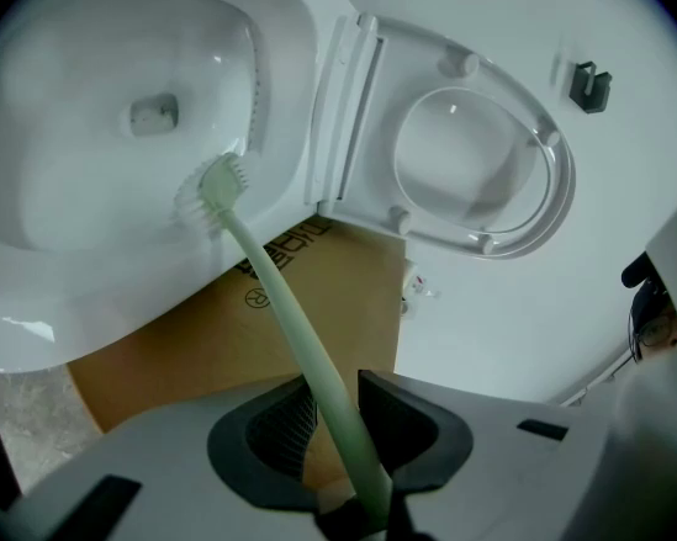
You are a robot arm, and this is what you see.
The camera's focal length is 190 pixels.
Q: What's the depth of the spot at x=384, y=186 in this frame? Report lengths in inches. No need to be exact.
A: 14
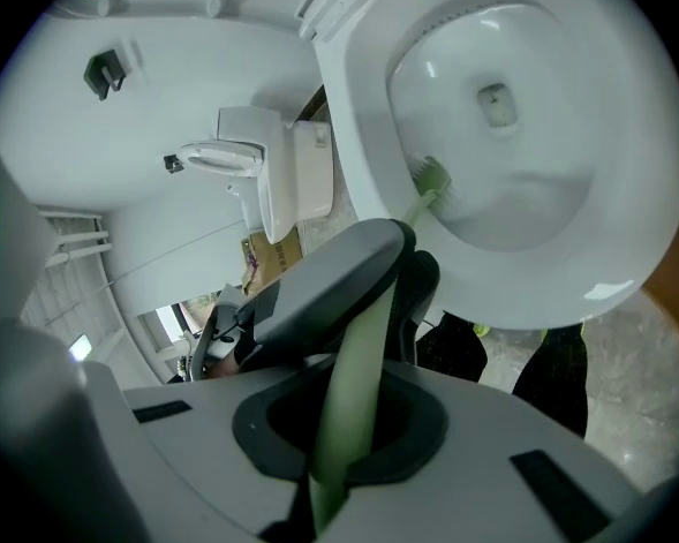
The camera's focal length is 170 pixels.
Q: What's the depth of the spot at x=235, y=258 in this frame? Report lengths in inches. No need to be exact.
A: 107
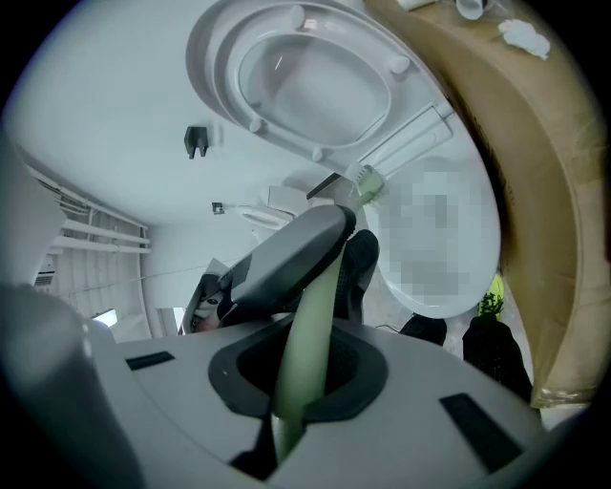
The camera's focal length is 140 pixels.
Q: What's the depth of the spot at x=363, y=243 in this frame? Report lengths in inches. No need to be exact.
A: 4
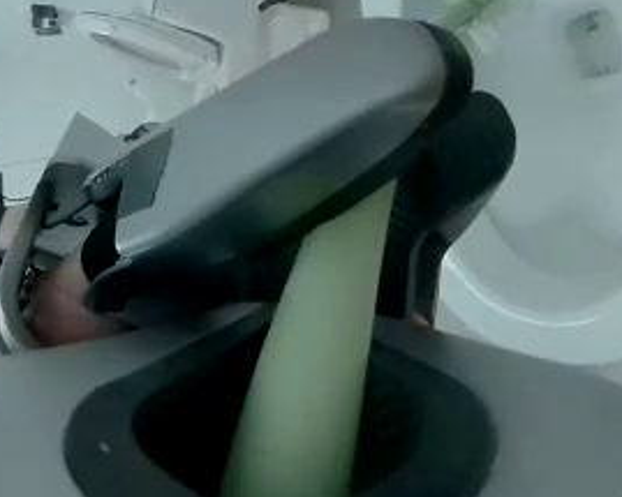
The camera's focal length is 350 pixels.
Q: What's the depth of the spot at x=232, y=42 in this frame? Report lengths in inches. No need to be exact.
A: 37
